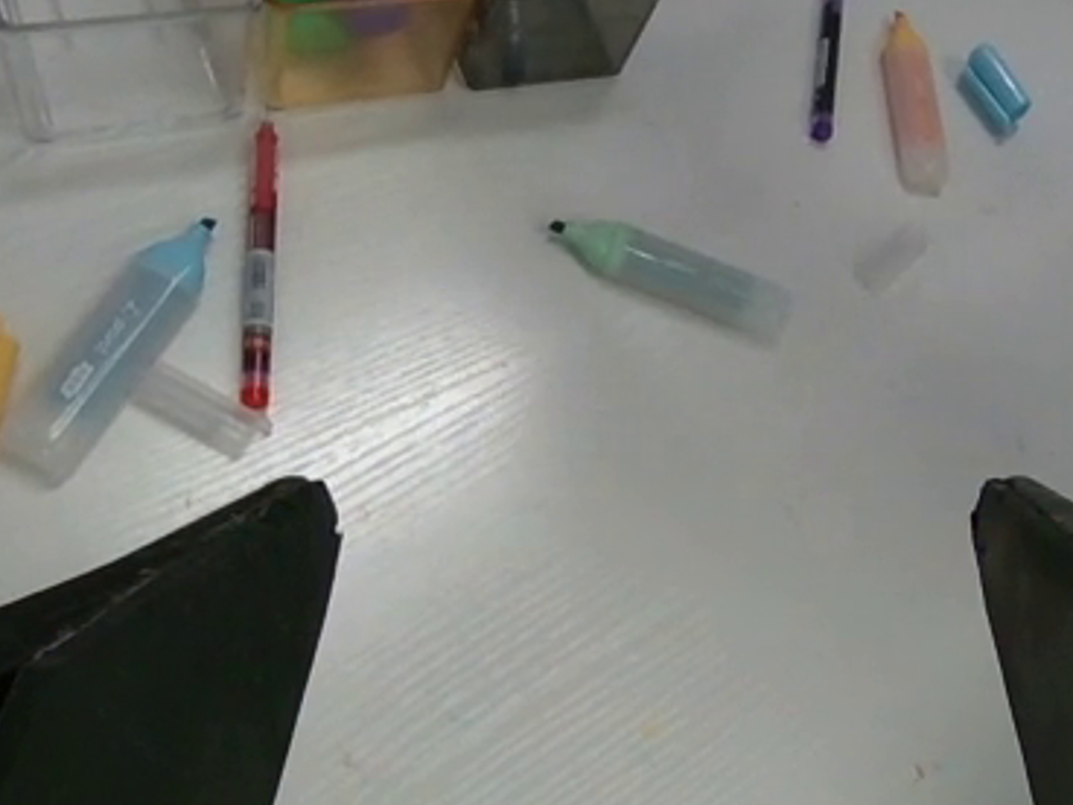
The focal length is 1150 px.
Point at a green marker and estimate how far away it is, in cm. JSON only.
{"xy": [625, 255], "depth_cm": 45.2}
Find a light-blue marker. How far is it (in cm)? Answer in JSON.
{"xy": [83, 389], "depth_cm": 35.5}
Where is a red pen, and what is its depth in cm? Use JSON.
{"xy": [263, 199], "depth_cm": 40.9}
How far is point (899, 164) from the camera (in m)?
0.543
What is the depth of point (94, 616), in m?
0.095
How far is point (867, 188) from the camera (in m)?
0.531
